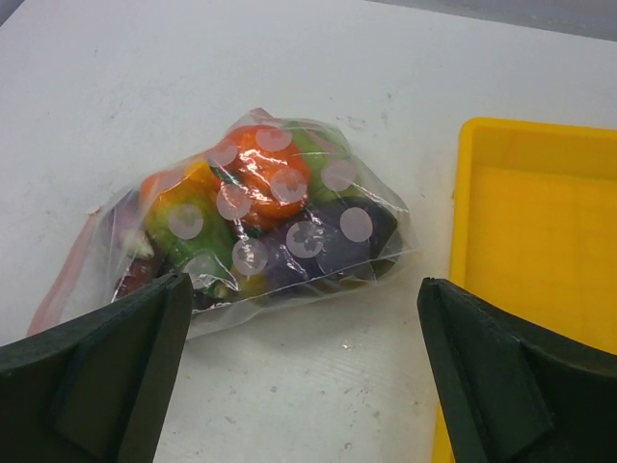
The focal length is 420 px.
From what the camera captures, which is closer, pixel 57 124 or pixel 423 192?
pixel 423 192

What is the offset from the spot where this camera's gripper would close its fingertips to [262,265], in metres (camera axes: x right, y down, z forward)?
(-0.030, 0.006, 0.140)

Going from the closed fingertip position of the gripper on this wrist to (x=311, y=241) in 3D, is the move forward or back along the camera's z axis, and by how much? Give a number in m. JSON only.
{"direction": "forward", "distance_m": 0.143}

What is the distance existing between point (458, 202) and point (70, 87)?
53.0 centimetres

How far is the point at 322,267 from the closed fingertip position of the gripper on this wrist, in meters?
0.144

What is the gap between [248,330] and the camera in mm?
397

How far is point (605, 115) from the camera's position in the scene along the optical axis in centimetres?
45.0

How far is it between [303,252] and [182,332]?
15.6 cm

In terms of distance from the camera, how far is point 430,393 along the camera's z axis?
13.92 inches

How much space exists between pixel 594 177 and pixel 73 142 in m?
0.597

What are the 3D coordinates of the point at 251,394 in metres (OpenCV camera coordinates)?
(-0.051, 0.145, 0.371)

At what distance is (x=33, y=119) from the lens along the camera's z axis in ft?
1.814

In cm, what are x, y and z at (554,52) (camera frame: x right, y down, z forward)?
(29.7, -21.6, 49.7)

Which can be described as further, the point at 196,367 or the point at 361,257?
the point at 196,367

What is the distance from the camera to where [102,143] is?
20.49 inches

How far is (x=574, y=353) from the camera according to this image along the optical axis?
0.253 ft

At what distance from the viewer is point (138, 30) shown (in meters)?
0.605

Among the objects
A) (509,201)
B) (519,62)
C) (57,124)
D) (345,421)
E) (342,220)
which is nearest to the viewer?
(342,220)

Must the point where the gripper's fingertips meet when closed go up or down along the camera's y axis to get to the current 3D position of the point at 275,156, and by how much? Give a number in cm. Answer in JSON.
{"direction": "up", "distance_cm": 7.2}

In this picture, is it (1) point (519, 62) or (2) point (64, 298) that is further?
(1) point (519, 62)

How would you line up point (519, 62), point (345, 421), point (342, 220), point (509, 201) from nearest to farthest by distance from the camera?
point (342, 220), point (345, 421), point (509, 201), point (519, 62)

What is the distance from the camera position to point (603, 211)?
0.400 meters

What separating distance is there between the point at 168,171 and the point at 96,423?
10.16 inches

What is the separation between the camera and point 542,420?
0.232 feet

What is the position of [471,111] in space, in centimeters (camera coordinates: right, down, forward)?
(18.6, -13.7, 47.3)

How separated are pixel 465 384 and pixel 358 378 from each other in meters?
0.276

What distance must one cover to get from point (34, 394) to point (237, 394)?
1.084 ft
